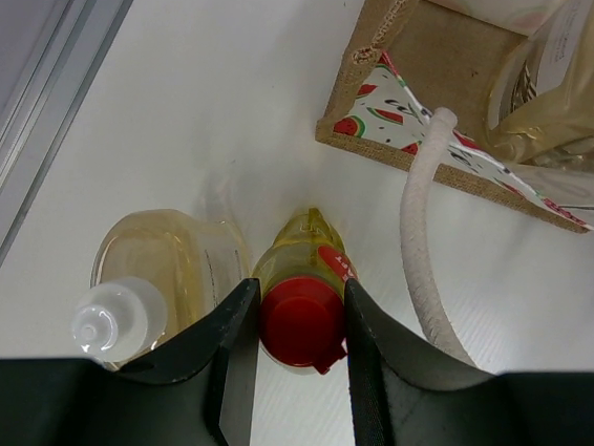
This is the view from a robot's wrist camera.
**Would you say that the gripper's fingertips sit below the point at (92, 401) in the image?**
Nope

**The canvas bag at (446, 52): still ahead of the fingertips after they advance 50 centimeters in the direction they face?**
Nope

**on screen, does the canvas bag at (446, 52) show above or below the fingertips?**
Above

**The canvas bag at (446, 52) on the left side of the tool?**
Nope

